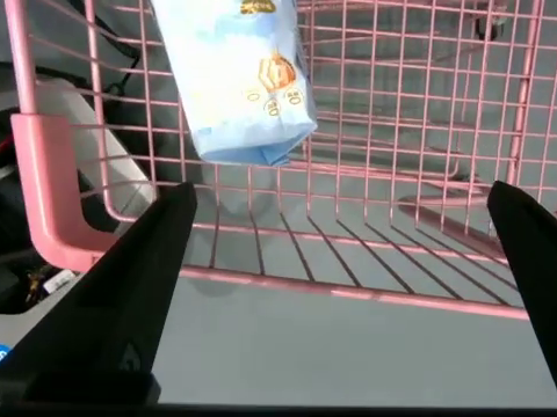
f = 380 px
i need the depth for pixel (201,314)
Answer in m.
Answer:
about 1.004m
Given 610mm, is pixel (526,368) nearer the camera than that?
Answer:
no
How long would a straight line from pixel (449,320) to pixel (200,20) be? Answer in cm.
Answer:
about 100.8cm
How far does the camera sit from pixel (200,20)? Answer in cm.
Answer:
about 19.1cm
